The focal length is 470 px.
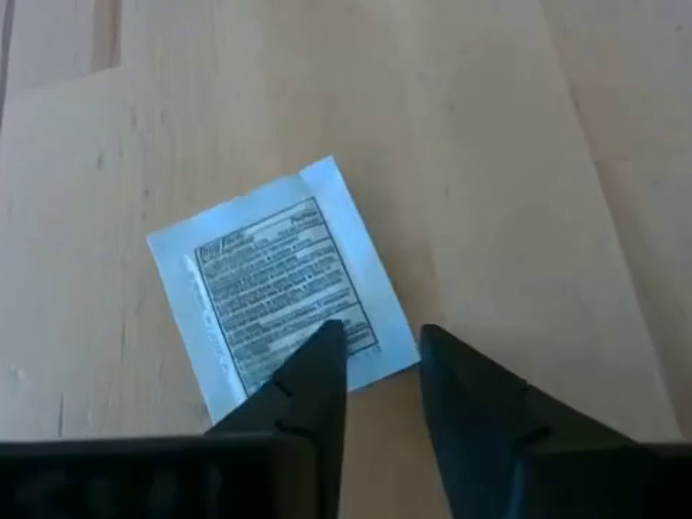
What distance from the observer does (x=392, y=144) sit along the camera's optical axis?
4.28 inches

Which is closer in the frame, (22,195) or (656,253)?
(656,253)

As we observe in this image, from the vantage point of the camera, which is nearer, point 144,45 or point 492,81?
point 492,81

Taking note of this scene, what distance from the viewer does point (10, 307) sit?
119mm

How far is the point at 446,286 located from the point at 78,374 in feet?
0.29

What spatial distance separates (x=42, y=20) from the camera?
0.14 m

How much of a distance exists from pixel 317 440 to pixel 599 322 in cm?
6.3

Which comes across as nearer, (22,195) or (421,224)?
(421,224)

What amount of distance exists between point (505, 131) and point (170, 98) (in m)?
0.09

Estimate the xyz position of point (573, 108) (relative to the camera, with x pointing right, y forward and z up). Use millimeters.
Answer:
(50, 103, 33)

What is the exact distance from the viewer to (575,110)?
0.336 feet

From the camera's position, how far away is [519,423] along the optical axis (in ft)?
0.21

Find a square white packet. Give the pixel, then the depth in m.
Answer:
(270, 281), 0.101 m

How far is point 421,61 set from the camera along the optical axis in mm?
113

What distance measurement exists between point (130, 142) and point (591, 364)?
0.12m

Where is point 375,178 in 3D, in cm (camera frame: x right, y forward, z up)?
(0.7, 10.8, 1.9)

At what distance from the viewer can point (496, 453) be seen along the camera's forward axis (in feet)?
0.21

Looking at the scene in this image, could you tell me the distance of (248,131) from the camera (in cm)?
11.7
